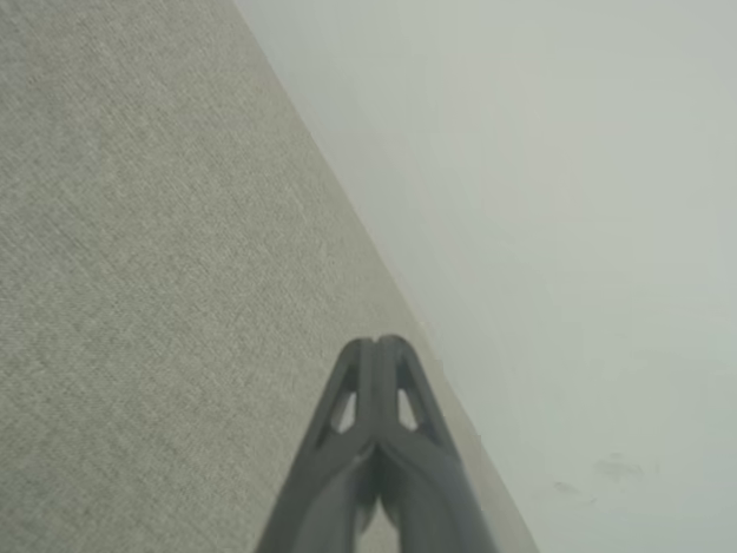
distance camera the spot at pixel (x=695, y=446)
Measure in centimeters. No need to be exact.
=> 83 centimeters
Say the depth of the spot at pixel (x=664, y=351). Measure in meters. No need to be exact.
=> 0.75 meters
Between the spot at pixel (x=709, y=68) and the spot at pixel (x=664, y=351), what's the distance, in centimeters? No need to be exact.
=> 36 centimeters
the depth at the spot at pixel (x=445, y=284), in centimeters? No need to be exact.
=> 73 centimeters
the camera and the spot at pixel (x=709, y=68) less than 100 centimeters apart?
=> Yes
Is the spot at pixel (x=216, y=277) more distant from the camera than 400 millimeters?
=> No
